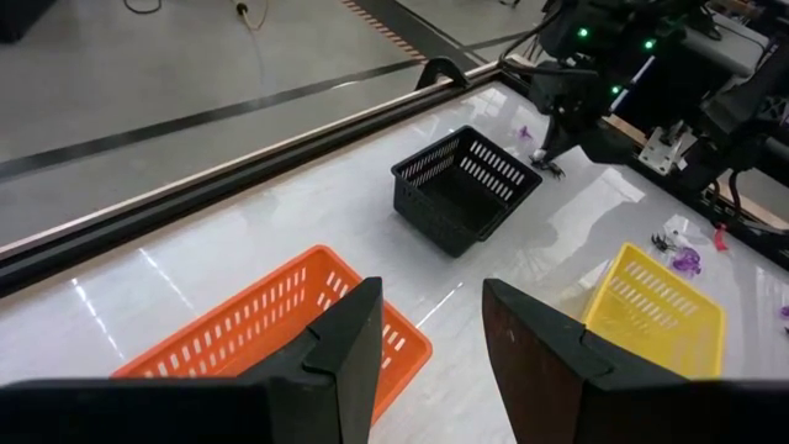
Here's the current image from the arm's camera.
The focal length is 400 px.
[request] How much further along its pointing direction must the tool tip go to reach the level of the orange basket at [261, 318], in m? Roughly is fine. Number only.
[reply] 0.14
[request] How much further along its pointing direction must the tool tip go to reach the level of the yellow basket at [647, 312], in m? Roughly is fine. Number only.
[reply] 0.27
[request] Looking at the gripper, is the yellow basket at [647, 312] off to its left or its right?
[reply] right
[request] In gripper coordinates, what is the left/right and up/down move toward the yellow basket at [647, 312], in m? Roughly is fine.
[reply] 0.26 to the right, 0.18 down
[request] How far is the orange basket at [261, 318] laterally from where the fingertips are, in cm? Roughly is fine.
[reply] 11 to the left
